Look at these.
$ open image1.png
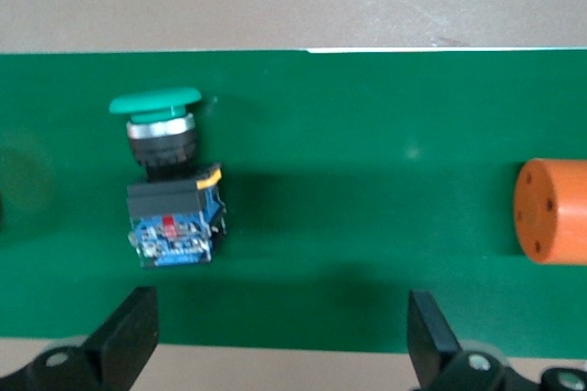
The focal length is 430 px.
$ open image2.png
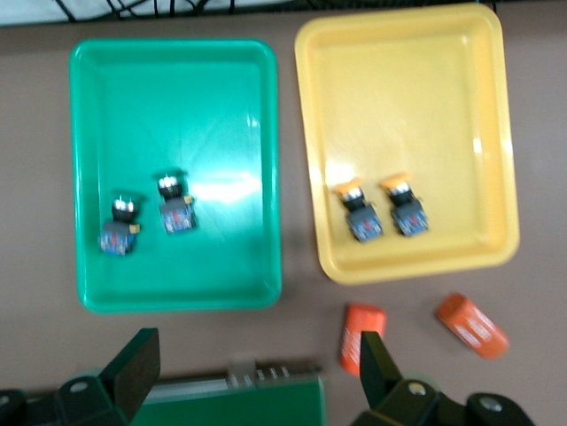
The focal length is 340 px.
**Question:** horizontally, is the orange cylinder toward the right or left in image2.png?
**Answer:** right

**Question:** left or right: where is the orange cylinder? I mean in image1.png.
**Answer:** right

